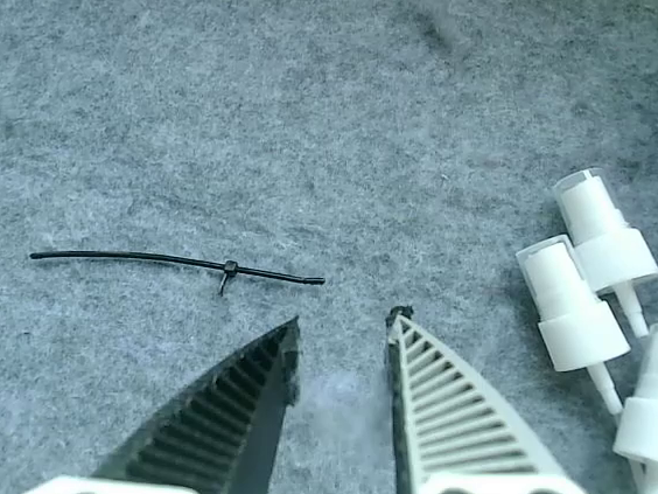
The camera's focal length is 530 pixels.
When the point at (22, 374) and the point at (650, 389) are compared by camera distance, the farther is the point at (22, 374).
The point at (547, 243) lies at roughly 17.6 cm from the camera.
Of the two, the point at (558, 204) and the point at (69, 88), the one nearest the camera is the point at (558, 204).
